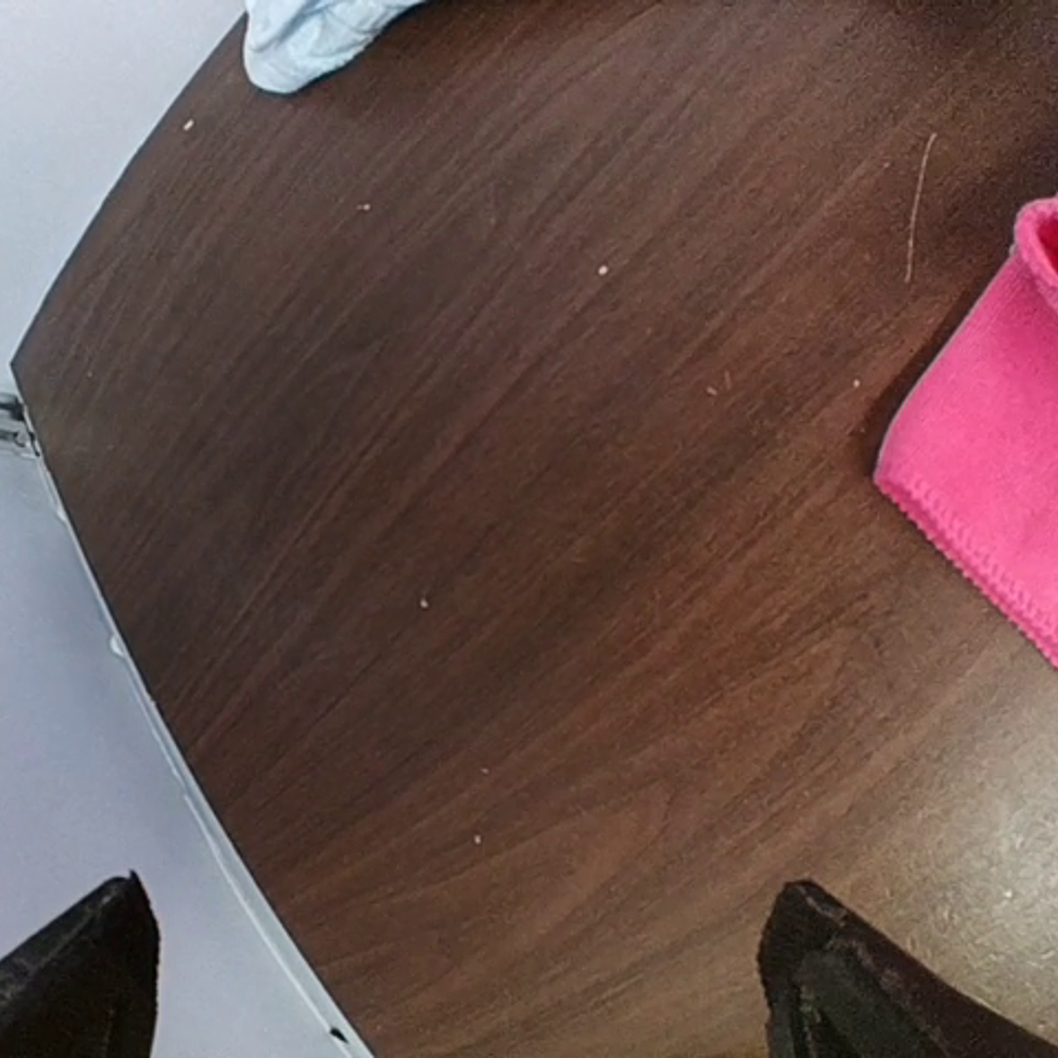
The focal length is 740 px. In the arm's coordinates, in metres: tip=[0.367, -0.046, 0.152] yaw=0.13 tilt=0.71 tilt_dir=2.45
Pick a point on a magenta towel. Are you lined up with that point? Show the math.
Magenta towel: pixel (1008, 457)
Where the gripper would land if it went straight down: (690, 755)
Gap right in the image ≈ 0.097 m
Gap up in the image ≈ 0.085 m
Image right, in the arm's axes = (cos(yaw), sin(yaw)) = (cos(0.13), sin(0.13)) = (0.992, 0.130)
Image up, in the arm's axes = (-sin(yaw), cos(yaw)) = (-0.130, 0.992)
Move = gap right × image right + gap up × image up = 0.097 × (0.992, 0.130) + 0.085 × (-0.130, 0.992) = (0.085, 0.097) m
Target = tip + move = (0.367, -0.046) + (0.085, 0.097) = (0.452, 0.051) m
Distance to move = √(0.085² + 0.097²) = 0.129 m
Lined up (within 0.02 m)? 0.129 ≥ 0.02, so no
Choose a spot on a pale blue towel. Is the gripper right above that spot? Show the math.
Pale blue towel: pixel (303, 42)
Where the gripper would land if it went straight down: (690, 755)
Gap right in the image ≈ -0.144 m
Gap up in the image ≈ 0.297 m
Image right, in the arm's axes = (cos(yaw), sin(yaw)) = (cos(0.13), sin(0.13)) = (0.992, 0.130)
Image up, in the arm's axes = (-sin(yaw), cos(yaw)) = (-0.130, 0.992)
Move = gap right × image right + gap up × image up = -0.144 × (0.992, 0.130) + 0.297 × (-0.130, 0.992) = (-0.181, 0.276) m
Target = tip + move = (0.367, -0.046) + (-0.181, 0.276) = (0.186, 0.230) m
Distance to move = √((-0.181)² + 0.276²) = 0.330 m
Lined up (within 0.02 m)? 0.330 ≥ 0.02, so no
